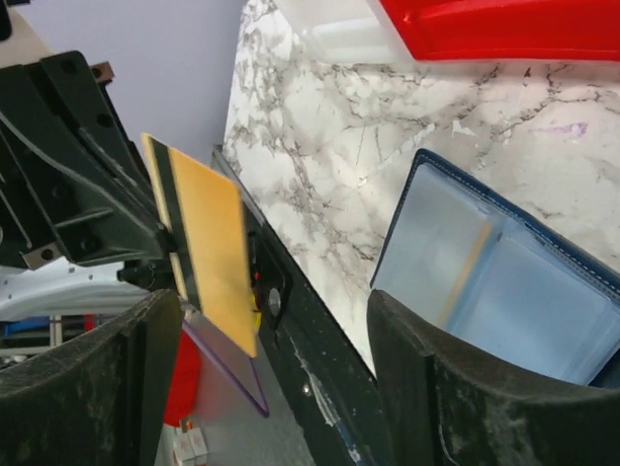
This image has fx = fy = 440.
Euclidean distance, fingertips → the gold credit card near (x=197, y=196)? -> 4 centimetres
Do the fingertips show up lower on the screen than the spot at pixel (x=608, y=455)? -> no
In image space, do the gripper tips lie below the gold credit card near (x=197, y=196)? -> yes
